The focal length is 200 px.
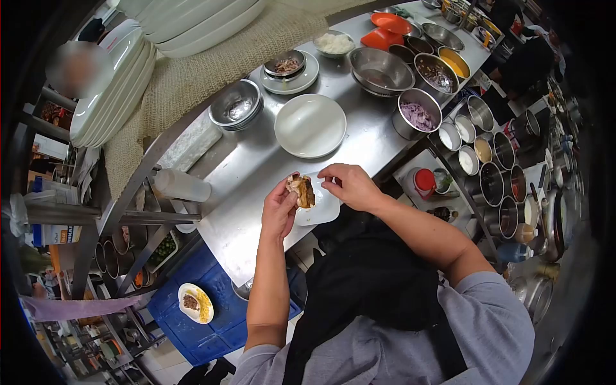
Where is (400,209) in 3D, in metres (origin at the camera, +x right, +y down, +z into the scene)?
(0.186, 0.028, 0.346)

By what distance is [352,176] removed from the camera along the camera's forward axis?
353mm

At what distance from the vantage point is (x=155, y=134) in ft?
0.719

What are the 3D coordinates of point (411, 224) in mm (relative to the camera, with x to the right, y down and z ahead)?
(205, 56, 332)

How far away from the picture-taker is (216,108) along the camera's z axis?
562 mm

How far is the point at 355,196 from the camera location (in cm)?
35.7

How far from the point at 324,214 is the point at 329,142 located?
0.723 ft

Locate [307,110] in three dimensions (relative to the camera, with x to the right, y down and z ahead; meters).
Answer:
(0.011, -0.274, 0.594)

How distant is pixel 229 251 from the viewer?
0.618 metres

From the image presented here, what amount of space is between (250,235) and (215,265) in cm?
47.9

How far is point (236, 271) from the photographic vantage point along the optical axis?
608 mm

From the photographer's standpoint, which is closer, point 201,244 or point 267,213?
point 267,213

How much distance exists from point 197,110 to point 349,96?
572 millimetres

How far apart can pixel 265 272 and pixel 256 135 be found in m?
0.479

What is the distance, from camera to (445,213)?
3.075 feet

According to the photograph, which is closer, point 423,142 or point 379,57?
point 379,57

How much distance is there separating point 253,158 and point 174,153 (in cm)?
37.2

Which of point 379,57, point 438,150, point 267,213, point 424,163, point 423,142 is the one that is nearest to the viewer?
point 267,213

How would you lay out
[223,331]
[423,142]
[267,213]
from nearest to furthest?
1. [267,213]
2. [423,142]
3. [223,331]

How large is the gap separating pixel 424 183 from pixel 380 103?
553mm

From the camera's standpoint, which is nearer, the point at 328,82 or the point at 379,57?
the point at 379,57

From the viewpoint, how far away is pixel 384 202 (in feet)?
1.151

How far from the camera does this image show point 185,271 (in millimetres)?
933
